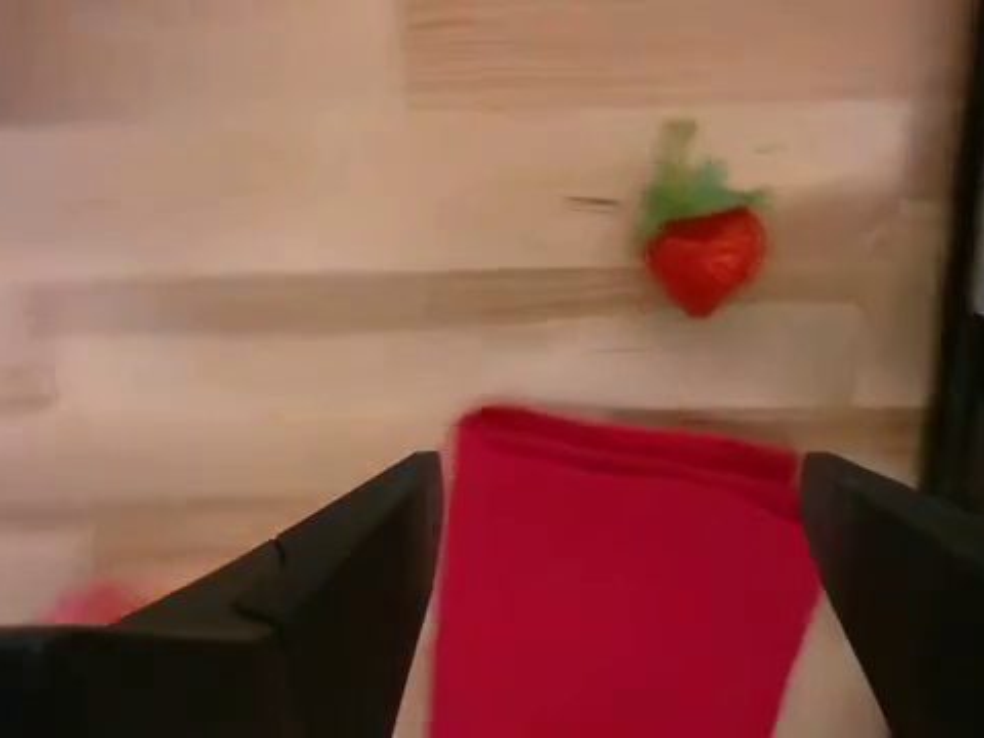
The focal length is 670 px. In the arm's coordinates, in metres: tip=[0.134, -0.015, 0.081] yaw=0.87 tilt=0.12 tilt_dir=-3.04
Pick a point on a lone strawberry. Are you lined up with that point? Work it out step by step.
Lone strawberry: pixel (704, 251)
Where the gripper would land: (639, 344)
Offset right in the picture ≈ 0.015 m
Offset up in the picture ≈ 0.031 m
Picture right, in the arm's axes = (cos(yaw), sin(yaw)) = (cos(0.87), sin(0.87)) = (0.645, 0.764)
Picture up, in the arm's axes = (-sin(yaw), cos(yaw)) = (-0.764, 0.645)
Move = offset right × picture right + offset up × picture up = 0.015 × (0.645, 0.764) + 0.031 × (-0.764, 0.645) = (-0.014, 0.031) m
Target = tip + move = (0.134, -0.015) + (-0.014, 0.031) = (0.120, 0.016) m
Length of the move = √((-0.014)² + 0.031²) = 0.034 m
Lined up (within 0.02 m)? 0.034 ≥ 0.02, so no
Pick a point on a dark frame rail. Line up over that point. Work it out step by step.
Dark frame rail: pixel (962, 308)
Where the gripper would land: (639, 344)
Offset right in the picture ≈ 0.085 m
Offset up in the picture ≈ 0.015 m
Picture right, in the arm's axes = (cos(yaw), sin(yaw)) = (cos(0.87), sin(0.87)) = (0.645, 0.764)
Picture up, in the arm's axes = (-sin(yaw), cos(yaw)) = (-0.764, 0.645)
Move = offset right × picture right + offset up × picture up = 0.085 × (0.645, 0.764) + 0.015 × (-0.764, 0.645) = (0.043, 0.075) m
Target = tip + move = (0.134, -0.015) + (0.043, 0.075) = (0.177, 0.060) m
Length of the move = √(0.043² + 0.075²) = 0.086 m
Already lined up (within 0.02 m)? 0.086 ≥ 0.02, so no
